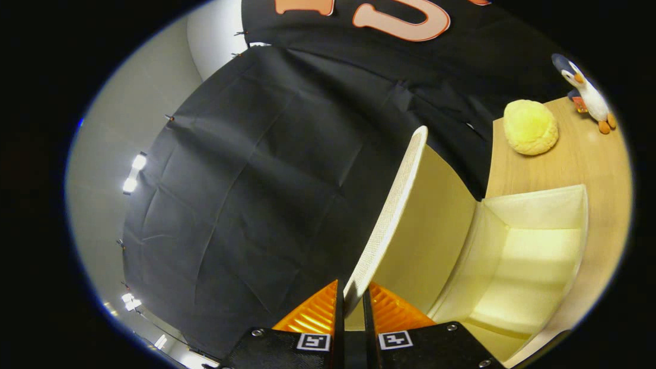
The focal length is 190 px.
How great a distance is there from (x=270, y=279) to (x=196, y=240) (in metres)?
0.350

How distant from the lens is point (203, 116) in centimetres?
70.2

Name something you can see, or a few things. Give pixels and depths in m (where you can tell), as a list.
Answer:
- penguin plush toy [586, 93]
- storage box lid [391, 209]
- round yellow plush cushion [531, 127]
- black cloth wall [248, 188]: 0.684 m
- wooden bench [598, 164]

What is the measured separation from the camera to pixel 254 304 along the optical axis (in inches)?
23.46

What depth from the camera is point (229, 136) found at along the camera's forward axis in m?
0.707

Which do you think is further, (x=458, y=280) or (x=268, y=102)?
(x=268, y=102)

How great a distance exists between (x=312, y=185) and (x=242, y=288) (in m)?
0.546

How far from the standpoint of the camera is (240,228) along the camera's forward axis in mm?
654

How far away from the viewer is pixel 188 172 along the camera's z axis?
659 mm

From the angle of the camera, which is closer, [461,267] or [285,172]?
[461,267]

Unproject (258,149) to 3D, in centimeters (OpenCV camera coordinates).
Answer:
(-27.2, -16.0, 71.5)

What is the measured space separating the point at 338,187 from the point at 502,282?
63.2cm

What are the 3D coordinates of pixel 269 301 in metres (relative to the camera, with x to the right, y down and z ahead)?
(-0.245, 0.509, 0.607)

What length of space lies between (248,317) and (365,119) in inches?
43.36

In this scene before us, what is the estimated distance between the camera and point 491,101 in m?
0.576

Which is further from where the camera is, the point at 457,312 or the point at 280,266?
the point at 280,266

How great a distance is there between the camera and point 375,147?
0.787 meters

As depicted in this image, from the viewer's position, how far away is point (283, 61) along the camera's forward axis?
0.766m
